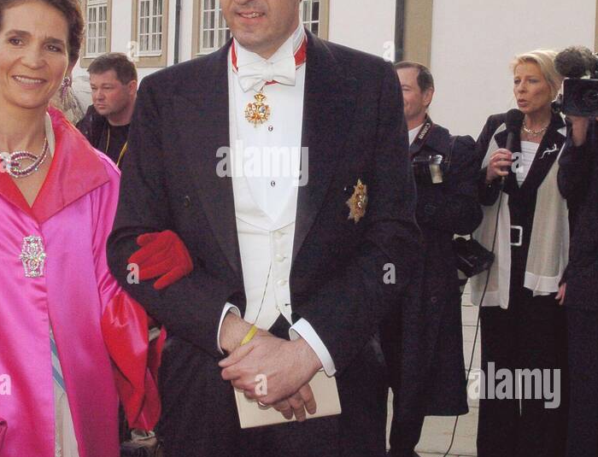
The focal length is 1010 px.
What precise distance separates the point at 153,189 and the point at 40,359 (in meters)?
0.48

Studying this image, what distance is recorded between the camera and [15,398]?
231cm

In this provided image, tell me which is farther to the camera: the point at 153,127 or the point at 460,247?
the point at 460,247

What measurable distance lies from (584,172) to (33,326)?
205 centimetres

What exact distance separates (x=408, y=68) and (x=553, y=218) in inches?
33.9

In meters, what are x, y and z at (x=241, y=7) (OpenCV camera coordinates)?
(-0.13, -0.49, 2.19)

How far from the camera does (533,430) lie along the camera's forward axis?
4.09 meters

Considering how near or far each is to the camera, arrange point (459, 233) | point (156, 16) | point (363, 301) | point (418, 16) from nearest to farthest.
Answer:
point (363, 301) → point (459, 233) → point (418, 16) → point (156, 16)

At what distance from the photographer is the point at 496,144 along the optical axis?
421 centimetres

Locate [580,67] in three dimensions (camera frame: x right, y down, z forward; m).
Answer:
(1.01, -0.58, 3.63)

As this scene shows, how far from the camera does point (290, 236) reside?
224 centimetres

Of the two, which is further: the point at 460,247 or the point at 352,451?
the point at 460,247

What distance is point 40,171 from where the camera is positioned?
242 cm

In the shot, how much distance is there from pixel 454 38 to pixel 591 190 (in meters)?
10.8

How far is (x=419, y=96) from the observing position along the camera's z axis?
4.18 metres

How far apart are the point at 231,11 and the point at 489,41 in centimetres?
1213

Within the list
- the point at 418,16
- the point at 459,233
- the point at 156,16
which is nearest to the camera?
the point at 459,233

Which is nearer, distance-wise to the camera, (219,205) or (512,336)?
(219,205)

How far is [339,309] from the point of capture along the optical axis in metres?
2.16

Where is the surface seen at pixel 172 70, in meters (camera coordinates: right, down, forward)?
(-0.30, -0.37, 2.34)

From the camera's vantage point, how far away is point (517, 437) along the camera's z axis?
414 centimetres

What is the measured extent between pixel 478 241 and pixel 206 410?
221cm

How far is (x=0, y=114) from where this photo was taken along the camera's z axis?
7.81ft
